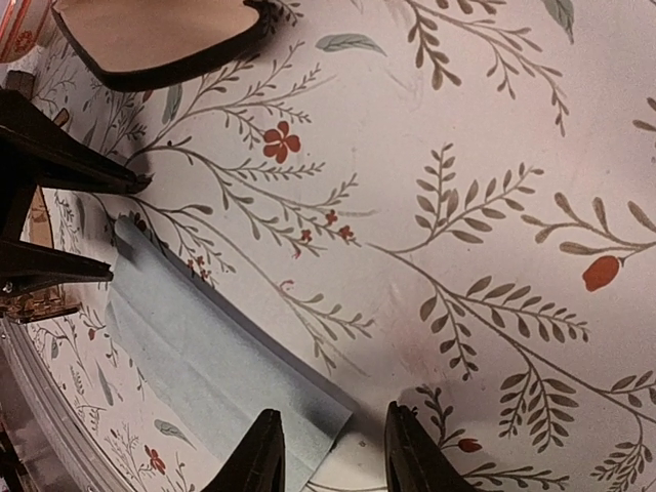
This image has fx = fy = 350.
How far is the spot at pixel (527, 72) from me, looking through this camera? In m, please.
0.075 meters
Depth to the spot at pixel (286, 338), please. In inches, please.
4.4 inches
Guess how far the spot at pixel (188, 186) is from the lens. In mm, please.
131 millimeters
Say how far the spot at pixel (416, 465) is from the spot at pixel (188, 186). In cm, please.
12.3 centimeters
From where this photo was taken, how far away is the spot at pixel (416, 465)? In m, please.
0.064 meters
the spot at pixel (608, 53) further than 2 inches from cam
yes
